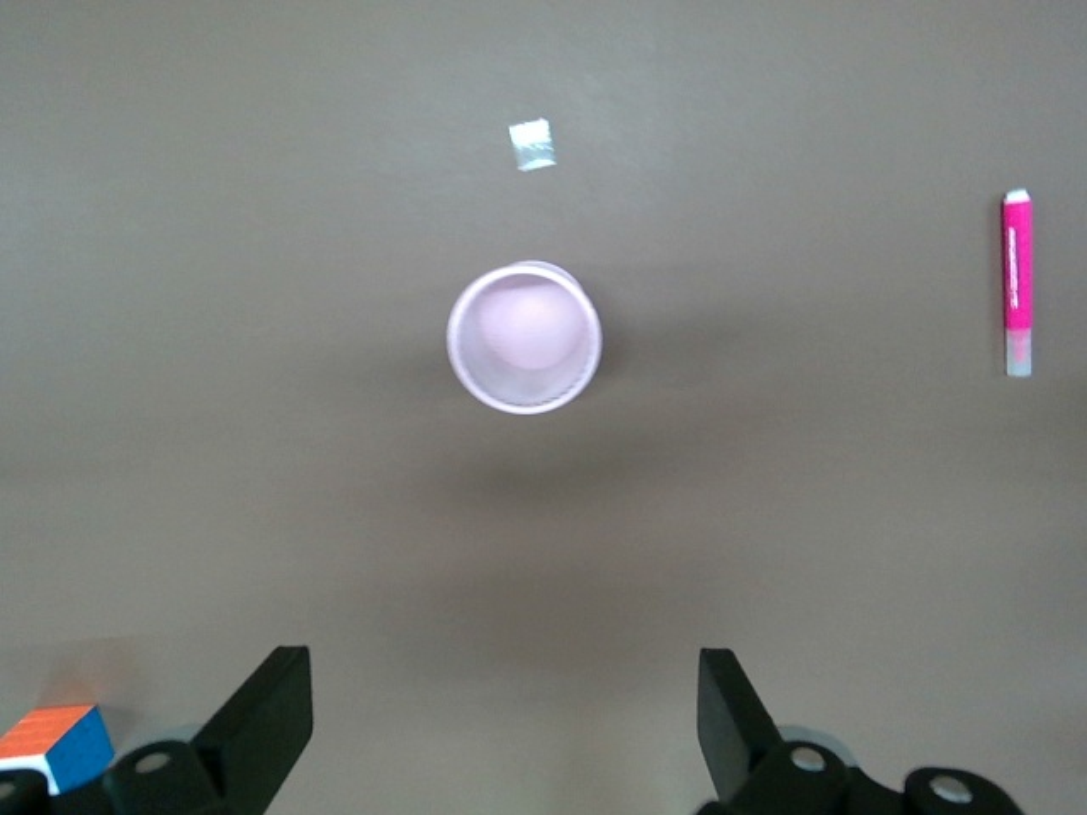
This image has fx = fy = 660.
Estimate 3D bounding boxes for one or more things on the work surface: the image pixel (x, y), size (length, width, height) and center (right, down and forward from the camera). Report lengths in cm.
white plastic cup: [525, 337]; [9.0, 8.8, 8.8]; [-1.0, -5.0, 44.2] cm

